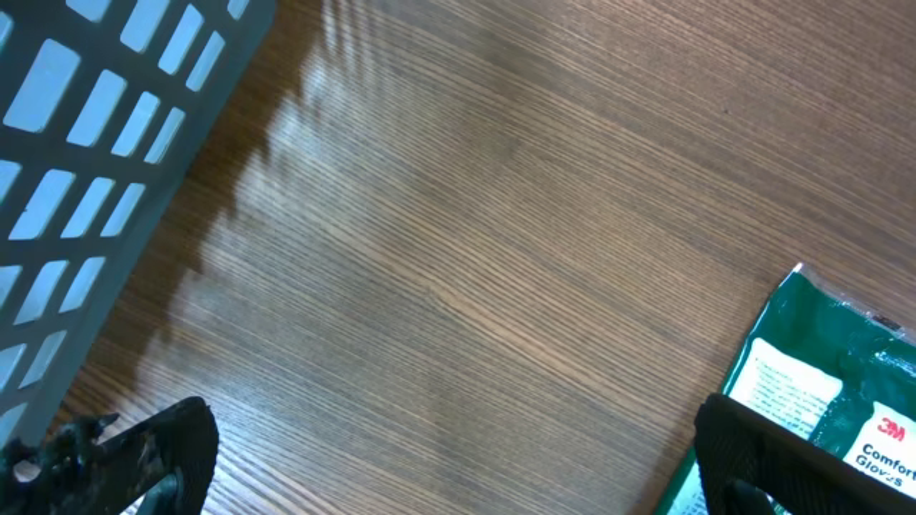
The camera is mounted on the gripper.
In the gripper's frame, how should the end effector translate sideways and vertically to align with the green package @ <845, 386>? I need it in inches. 8 right, 4 down
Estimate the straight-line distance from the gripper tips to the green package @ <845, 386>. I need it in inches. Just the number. 10
